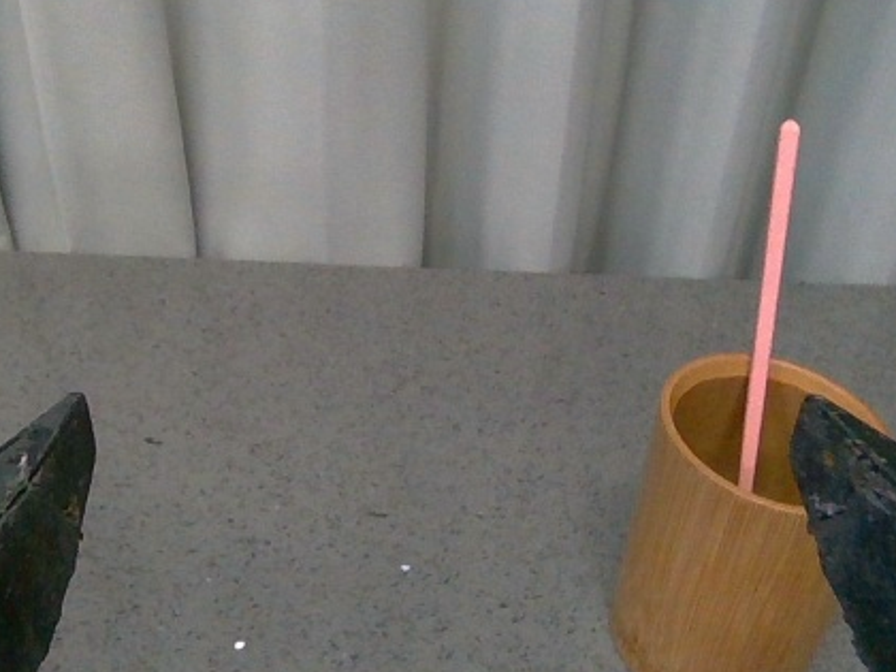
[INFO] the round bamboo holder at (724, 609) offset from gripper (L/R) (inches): 5.0 right
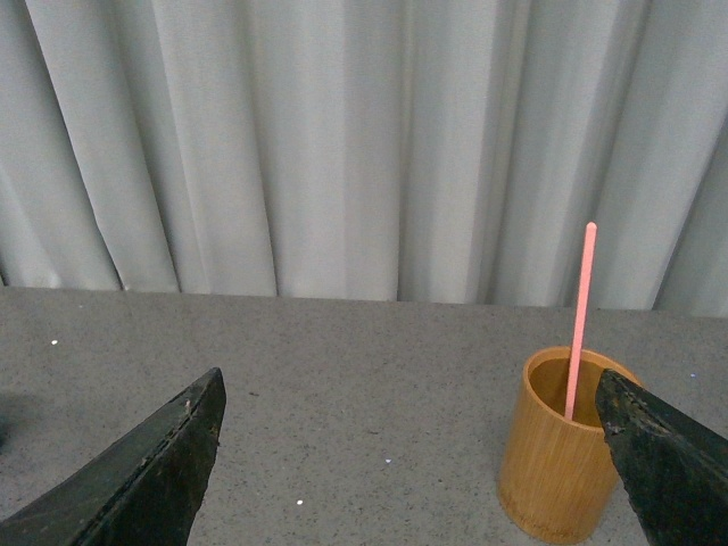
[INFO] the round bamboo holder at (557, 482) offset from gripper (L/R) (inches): 5.0 right
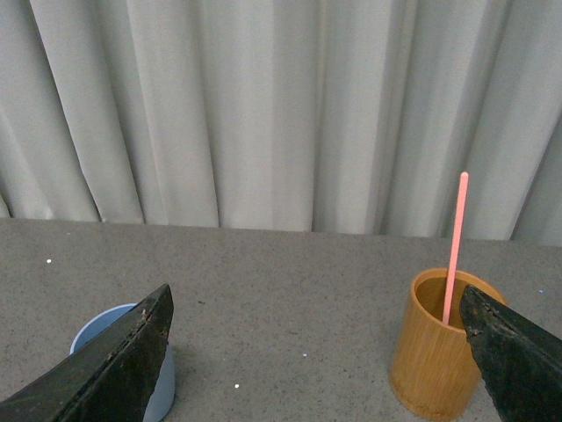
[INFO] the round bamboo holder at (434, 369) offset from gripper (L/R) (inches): 5.1 right
